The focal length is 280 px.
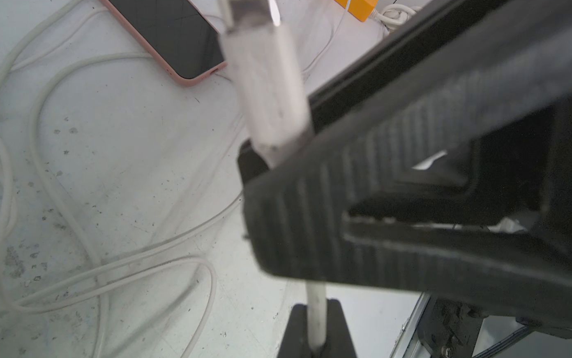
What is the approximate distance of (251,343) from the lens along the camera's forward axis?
24.1cm

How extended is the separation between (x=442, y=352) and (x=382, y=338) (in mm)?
76

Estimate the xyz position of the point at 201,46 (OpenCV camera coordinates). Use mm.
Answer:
(-87, -129, 284)

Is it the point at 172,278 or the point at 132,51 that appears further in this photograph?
the point at 132,51

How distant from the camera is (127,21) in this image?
26.4cm

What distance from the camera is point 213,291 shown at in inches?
9.38

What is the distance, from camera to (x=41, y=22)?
245 millimetres

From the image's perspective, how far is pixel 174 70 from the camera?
26.7cm

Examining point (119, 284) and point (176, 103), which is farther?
point (176, 103)

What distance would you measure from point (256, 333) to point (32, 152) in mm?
214

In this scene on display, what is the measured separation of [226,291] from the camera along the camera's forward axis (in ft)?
0.802

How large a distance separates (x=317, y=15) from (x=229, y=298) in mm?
363

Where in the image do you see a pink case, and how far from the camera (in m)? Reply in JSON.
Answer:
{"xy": [153, 11], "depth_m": 0.275}

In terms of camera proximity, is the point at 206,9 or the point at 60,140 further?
the point at 206,9

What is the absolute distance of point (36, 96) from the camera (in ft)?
0.752

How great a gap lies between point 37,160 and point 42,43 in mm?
102

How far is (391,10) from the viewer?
1.441ft

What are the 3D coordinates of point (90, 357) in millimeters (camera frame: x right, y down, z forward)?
(-128, 109, 202)
